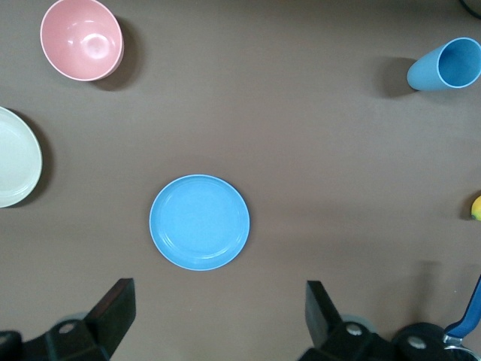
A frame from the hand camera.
**Question:** For a 10 centimeters opening, is the blue plate at (199, 214) narrow enough?
**Answer:** No.

**Question:** Not the pixel distance, the real one: how far is the pink bowl at (80, 33) from the blue plate at (199, 214)? In cm, please. Roughly is fine.
**Answer:** 40 centimeters.

